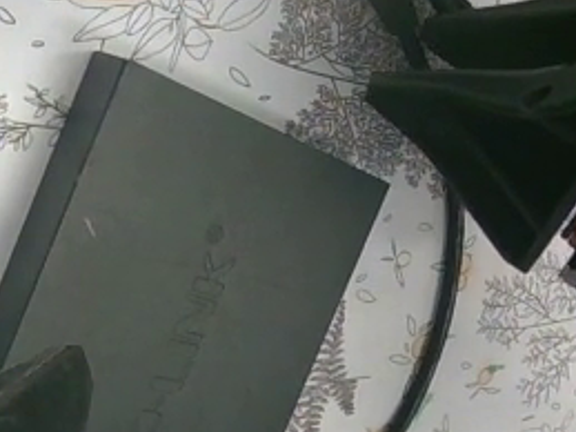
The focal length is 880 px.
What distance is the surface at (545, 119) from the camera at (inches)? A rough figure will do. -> approx. 9 inches
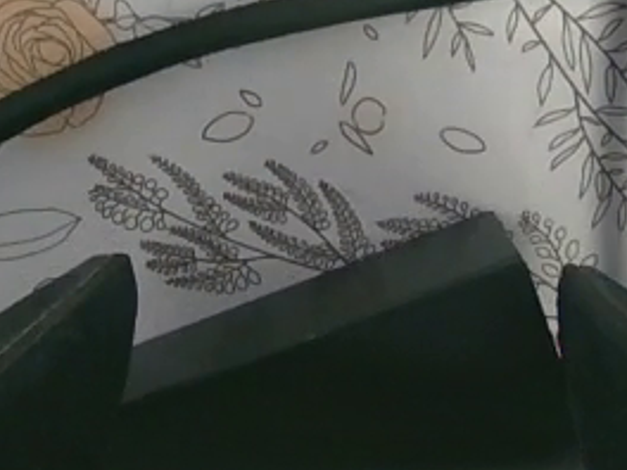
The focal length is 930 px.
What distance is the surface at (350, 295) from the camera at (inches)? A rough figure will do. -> approx. 6 inches
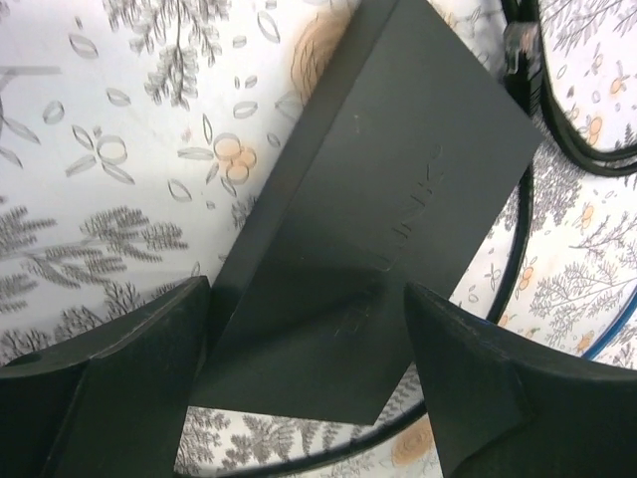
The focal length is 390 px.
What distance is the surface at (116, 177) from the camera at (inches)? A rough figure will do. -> approx. 5 inches
